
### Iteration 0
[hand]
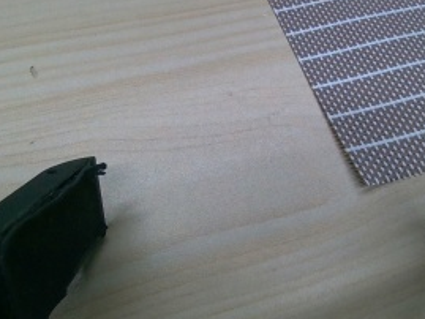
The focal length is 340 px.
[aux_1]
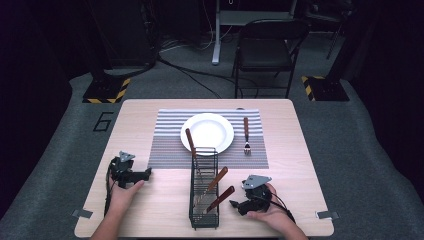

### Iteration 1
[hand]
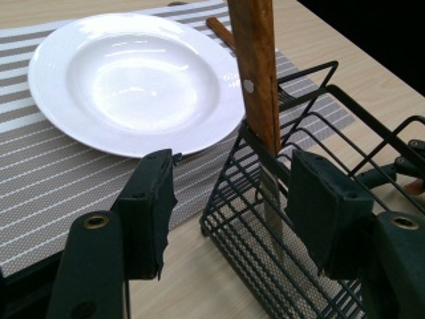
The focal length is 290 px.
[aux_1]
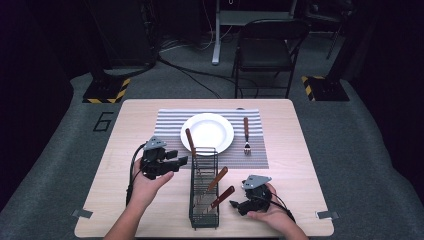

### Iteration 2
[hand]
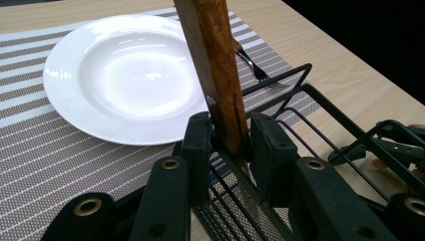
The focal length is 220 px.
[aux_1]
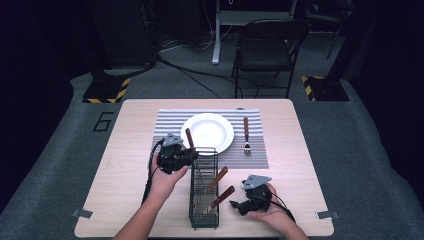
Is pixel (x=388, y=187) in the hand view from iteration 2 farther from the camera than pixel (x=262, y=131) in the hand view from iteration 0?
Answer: yes
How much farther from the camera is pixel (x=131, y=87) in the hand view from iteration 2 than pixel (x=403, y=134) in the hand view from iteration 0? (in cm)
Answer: 16.1 centimeters
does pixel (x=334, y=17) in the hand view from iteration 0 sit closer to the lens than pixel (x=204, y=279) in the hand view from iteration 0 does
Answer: no
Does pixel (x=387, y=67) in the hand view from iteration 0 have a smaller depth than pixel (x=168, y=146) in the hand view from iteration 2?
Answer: yes
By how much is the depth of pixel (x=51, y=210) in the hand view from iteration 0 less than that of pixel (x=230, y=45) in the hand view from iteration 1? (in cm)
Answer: 32.6 centimeters
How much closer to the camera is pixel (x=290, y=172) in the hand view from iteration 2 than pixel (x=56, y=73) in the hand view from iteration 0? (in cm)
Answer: 4.6 centimeters
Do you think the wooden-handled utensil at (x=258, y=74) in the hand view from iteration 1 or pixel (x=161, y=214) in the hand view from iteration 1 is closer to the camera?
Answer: pixel (x=161, y=214) in the hand view from iteration 1
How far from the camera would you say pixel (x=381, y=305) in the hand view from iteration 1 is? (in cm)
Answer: 6.5 centimeters
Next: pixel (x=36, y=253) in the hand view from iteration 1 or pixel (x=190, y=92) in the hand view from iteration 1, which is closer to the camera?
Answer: pixel (x=36, y=253) in the hand view from iteration 1
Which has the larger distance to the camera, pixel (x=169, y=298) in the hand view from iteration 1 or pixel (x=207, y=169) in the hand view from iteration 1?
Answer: pixel (x=207, y=169) in the hand view from iteration 1
